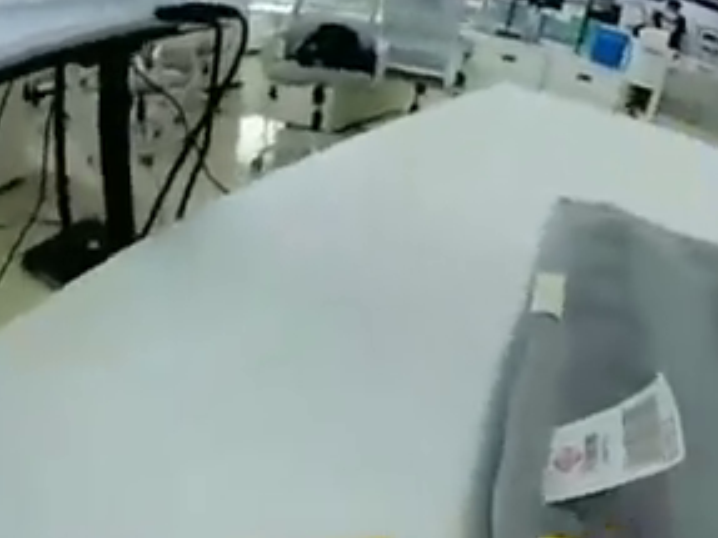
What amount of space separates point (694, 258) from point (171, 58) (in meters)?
3.008

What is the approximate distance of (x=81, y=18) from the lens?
274 mm

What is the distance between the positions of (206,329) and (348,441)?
8.5cm

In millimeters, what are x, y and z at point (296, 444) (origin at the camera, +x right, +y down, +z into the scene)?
(-23, 57, 171)

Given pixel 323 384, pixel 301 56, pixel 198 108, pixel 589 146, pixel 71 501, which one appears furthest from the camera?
pixel 198 108

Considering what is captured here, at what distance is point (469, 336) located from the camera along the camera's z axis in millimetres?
233

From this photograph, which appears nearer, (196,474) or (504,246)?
(196,474)

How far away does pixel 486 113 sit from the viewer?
0.694 m

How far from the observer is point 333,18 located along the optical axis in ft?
8.805

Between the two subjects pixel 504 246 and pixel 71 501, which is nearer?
pixel 71 501

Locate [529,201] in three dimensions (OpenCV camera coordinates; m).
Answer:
(0.131, -0.054, 0.399)

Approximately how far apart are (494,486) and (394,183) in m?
0.278

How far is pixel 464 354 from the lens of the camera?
0.221 metres

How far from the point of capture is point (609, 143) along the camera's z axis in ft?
2.148

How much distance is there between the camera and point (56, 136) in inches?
54.58

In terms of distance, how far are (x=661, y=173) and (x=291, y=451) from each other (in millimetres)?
582

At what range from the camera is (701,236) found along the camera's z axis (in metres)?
0.389

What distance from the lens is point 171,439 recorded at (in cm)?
16.7

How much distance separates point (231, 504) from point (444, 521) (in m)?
0.065

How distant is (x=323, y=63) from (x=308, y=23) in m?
0.281

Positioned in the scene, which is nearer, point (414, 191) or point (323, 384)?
point (323, 384)

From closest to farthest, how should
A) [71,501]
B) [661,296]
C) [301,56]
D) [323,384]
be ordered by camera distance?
[71,501] → [323,384] → [661,296] → [301,56]

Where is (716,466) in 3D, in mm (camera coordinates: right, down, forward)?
(137, 78, 162)
